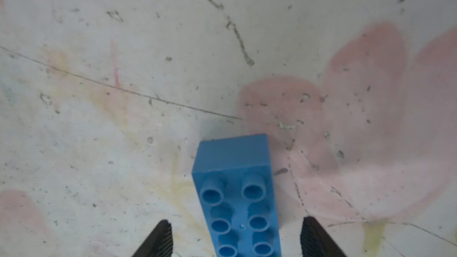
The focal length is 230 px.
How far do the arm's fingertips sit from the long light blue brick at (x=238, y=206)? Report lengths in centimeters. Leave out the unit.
1.1
